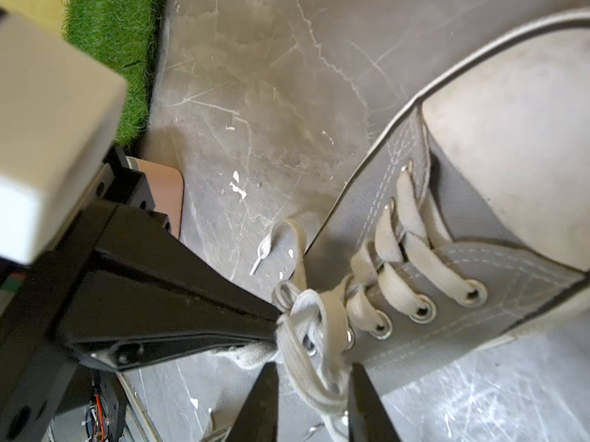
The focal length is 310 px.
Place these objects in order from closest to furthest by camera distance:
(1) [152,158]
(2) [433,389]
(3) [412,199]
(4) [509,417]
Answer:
(3) [412,199] < (4) [509,417] < (2) [433,389] < (1) [152,158]

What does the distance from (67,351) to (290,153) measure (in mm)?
152

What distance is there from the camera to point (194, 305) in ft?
0.405

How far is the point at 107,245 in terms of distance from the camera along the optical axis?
11.6 centimetres

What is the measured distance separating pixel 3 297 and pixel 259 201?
154mm

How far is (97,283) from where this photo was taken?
4.37 inches

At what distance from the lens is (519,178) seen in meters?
0.089

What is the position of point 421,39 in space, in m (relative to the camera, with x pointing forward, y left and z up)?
(0.150, -0.063, 0.084)

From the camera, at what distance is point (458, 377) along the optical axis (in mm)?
144

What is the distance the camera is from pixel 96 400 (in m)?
0.450

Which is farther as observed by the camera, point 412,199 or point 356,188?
point 356,188

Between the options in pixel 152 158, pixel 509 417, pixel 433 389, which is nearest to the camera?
pixel 509 417

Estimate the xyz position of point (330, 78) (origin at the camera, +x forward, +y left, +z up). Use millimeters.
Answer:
(189, -22, 82)

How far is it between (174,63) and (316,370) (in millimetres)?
322

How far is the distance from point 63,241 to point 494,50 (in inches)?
6.38

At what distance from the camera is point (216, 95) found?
10.80 inches

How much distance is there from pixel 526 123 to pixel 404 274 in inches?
2.25

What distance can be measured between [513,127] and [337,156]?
10.4 centimetres

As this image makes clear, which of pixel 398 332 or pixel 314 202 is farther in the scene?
pixel 314 202

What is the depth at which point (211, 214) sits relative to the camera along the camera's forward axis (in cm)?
28.3

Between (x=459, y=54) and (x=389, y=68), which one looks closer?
(x=459, y=54)

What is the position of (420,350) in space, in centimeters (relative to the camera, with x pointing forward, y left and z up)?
(11.6, -4.6, -4.3)

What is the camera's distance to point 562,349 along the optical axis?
0.388 ft
